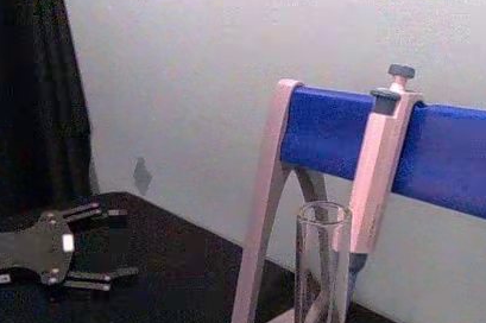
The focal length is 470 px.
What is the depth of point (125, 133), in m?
0.894
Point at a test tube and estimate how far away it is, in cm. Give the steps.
Location: (332, 254)
Endpoints: (294, 319), (344, 321)
Size in pixels = √((344 - 294)² + (321 - 319)²) = 50 px
Actual size ≈ 1.4 cm
Distance = focal length · actual size / size in pixels = 470 · 1.4 / 50 = 13.2 cm
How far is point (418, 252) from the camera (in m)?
0.496
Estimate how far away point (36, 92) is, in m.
0.936
